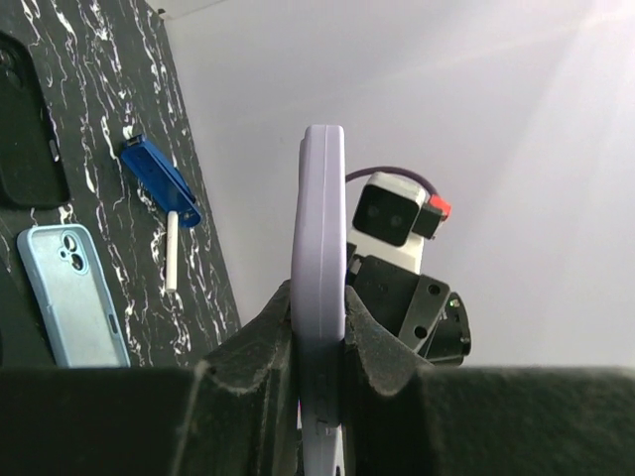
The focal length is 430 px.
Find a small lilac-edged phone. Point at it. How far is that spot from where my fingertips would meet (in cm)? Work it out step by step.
Where the fingertips would meet: at (318, 293), depth ≈ 14.9 cm
Small lilac-edged phone: at (317, 282), depth ≈ 10.1 cm
Ahead = object depth - fingertip depth = 10.1 - 14.9 = -4.8 cm
Right of the fingertips ≈ 0.0 cm
Down from the fingertips ≈ -0.8 cm
Total distance = √(ahead² + right² + down²) = √((-4.8)² + 0.0² + (-0.8)²) = 4.9 cm
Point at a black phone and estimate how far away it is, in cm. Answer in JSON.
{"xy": [4, 96], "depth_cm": 34.6}
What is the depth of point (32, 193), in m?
0.35
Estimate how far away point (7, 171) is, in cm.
32.8
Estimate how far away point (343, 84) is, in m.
0.80
